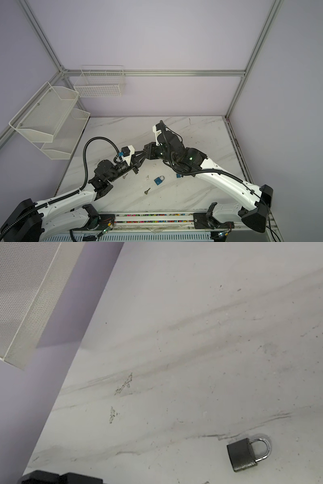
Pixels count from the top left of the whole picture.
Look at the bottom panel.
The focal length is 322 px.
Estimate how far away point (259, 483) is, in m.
0.376
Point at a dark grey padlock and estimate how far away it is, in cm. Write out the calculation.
Position in the image: (246, 453)
Edge pixels: (229, 459), (271, 445)
Size in pixels = sqrt((271 - 229)^2 + (459 - 445)^2) = 44 px
Real size ≈ 5.3 cm
Distance from the camera = focal length * real size / size in pixels = 322 * 5.3 / 44 = 38.8 cm
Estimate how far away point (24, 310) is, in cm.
61.3
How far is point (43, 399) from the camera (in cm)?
70.1
